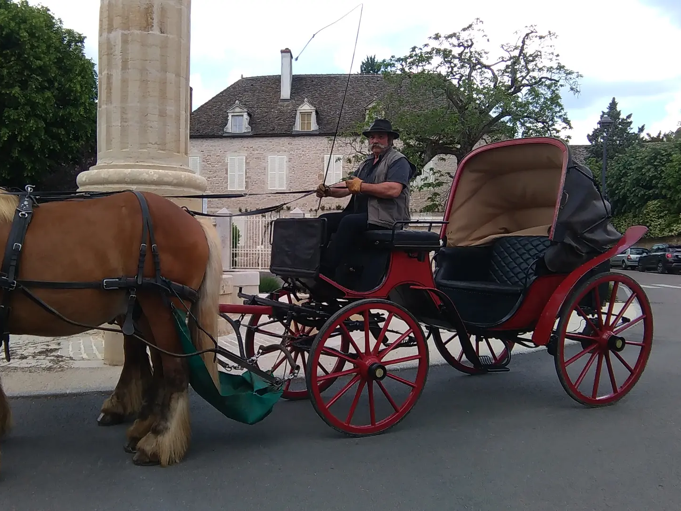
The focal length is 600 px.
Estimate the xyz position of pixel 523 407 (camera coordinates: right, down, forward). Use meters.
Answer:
(1.48, 1.23, 5.00)

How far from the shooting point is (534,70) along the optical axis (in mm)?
24054

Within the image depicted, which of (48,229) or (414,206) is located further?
(414,206)

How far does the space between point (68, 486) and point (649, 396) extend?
468cm

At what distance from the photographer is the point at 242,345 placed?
412 centimetres

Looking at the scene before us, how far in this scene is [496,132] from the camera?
24.3 metres

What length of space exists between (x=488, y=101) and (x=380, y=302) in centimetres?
2095

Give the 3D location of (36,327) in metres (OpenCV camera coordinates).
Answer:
(-1.75, 0.42, 3.36)

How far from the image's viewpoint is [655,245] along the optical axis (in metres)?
34.0

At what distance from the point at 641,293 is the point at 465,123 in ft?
64.0

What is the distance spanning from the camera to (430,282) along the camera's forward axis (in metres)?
4.73

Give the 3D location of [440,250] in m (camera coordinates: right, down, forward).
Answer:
(0.97, -0.05, 5.94)

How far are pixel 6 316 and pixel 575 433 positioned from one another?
12.4 feet

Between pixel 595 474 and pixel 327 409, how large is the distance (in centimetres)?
162

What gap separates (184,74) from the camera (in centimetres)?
630

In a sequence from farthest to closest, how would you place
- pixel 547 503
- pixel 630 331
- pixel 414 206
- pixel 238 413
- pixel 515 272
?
pixel 414 206
pixel 630 331
pixel 515 272
pixel 238 413
pixel 547 503

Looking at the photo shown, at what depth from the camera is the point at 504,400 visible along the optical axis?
523 cm

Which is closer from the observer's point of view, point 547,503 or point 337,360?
point 547,503

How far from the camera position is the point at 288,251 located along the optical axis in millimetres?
4469

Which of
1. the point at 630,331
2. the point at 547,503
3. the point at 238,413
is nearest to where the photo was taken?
the point at 547,503

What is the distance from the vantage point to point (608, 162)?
46.0 metres

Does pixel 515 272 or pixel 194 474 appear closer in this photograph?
pixel 194 474

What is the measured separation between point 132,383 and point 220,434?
0.72m
